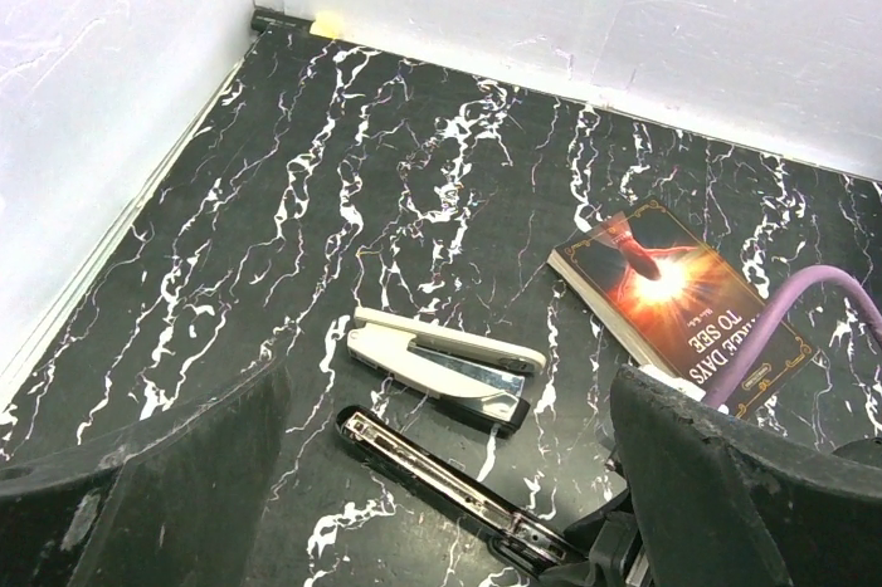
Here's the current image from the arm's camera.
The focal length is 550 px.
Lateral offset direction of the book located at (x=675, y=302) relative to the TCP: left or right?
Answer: right
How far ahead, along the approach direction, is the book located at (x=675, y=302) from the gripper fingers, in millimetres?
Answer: 228
